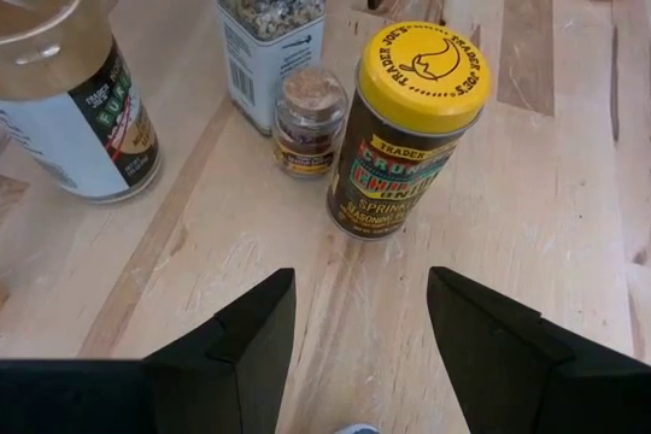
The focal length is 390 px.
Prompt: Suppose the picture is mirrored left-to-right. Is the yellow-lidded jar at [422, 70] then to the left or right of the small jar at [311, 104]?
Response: Left

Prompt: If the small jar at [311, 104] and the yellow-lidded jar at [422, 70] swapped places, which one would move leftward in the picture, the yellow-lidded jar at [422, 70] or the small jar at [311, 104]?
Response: The yellow-lidded jar

